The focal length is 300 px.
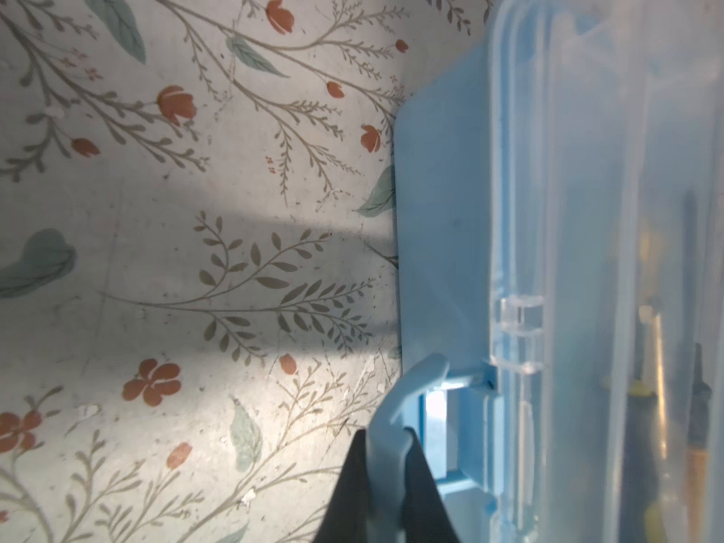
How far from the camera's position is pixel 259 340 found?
0.434ft

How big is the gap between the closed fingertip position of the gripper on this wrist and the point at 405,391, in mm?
18

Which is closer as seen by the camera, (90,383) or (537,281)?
(537,281)

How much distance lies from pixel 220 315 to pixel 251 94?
0.083 meters

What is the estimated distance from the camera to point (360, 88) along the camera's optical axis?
14.3 centimetres

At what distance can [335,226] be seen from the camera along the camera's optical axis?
0.467 ft

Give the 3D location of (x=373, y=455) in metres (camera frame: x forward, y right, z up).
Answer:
(0.077, 0.003, -0.044)

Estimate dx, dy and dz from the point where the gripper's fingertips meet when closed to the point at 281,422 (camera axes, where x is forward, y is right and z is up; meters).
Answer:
(0.045, -0.041, -0.012)

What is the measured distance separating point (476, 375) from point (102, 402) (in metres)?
0.128

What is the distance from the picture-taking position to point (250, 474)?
0.135 metres

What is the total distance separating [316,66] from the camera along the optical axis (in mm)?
134

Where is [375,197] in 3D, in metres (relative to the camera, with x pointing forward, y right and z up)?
(0.150, 0.007, 0.034)

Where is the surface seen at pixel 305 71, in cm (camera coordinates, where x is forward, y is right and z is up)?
(13.2, -2.3, 8.0)

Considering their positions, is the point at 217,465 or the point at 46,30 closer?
the point at 46,30

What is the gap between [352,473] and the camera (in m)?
0.075

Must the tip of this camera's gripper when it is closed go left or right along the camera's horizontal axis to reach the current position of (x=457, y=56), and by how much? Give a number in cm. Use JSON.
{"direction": "right", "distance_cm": 4.7}

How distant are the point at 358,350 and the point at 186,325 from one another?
7.4 centimetres

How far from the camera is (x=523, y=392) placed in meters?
0.086

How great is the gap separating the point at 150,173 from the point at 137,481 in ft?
0.345

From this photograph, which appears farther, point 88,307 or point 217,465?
point 217,465

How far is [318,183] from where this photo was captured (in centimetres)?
13.8

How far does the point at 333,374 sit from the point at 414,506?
0.087 m

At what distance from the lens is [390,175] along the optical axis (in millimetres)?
153

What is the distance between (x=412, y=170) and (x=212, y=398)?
0.122m

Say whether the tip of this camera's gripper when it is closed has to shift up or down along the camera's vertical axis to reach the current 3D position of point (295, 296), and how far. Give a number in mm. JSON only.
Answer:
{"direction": "up", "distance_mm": 41}
